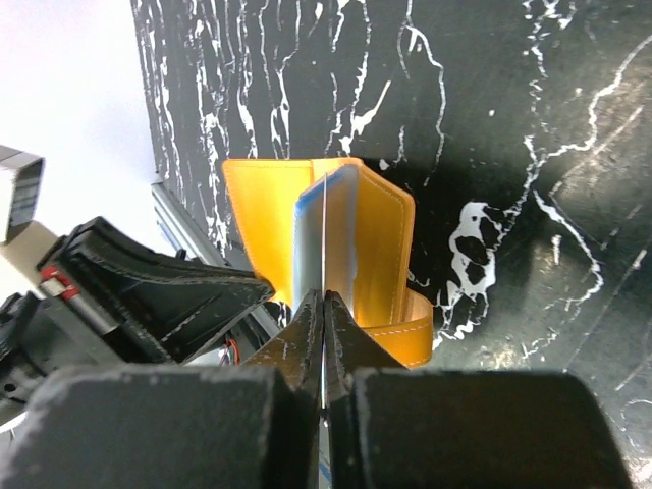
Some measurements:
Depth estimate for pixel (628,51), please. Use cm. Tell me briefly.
Pixel (628,51) sits about 10.9 centimeters away.

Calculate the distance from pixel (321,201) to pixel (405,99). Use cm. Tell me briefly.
About 6.8 centimeters apart.

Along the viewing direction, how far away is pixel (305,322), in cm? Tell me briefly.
Estimated at 10.8 centimeters.

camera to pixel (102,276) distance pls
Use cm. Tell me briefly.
Its depth is about 22.5 centimeters.

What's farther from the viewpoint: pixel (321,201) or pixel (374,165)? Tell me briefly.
Looks like pixel (374,165).

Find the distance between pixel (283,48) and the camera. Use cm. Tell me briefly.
I'd estimate 24.5 centimeters.

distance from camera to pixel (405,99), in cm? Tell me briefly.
I'd say 17.8 centimeters.

